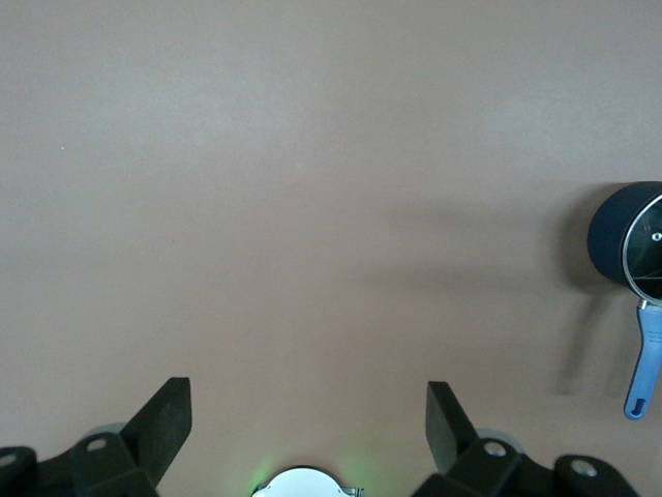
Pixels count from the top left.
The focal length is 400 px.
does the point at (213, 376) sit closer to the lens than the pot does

No.

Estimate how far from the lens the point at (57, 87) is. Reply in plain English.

56.4 centimetres or so.

